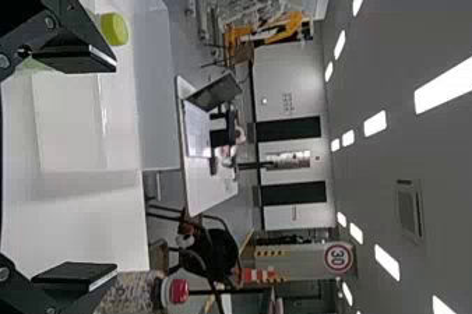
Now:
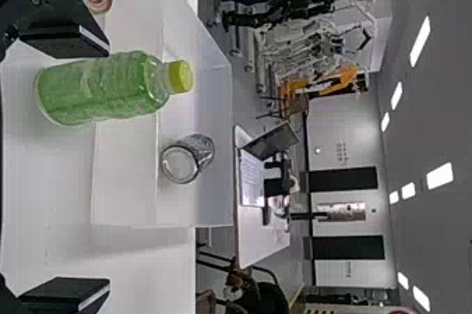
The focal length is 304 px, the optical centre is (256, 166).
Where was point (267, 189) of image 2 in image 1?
[213, 140]
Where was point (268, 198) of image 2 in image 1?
[215, 149]
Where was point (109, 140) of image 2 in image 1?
[45, 92]
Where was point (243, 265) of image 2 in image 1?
[193, 214]
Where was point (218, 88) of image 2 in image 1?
[156, 37]
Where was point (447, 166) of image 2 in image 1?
[381, 114]
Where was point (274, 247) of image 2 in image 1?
[222, 196]
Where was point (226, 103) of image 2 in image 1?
[165, 54]
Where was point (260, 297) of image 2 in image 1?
[211, 243]
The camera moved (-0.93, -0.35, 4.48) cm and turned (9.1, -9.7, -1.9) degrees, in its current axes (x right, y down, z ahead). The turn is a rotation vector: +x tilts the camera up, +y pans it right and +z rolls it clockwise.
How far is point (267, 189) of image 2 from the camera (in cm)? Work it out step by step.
Match in image 1: (213, 140)
Lens distortion: small
Corrected for the turn = (213, 140) rotated by (-9.1, 9.7, 1.9) degrees = (265, 188)
Parallax in x = 265 − 267 = -2 px, too small to triangulate
Depth by eye ≈ 162.5 cm
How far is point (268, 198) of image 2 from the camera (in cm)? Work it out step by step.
Match in image 1: (215, 149)
Lens distortion: small
Corrected for the turn = (215, 149) rotated by (-9.1, 9.7, 1.9) degrees = (267, 197)
Parallax in x = 267 − 268 = -1 px, too small to triangulate
Depth by eye ≈ 167.9 cm
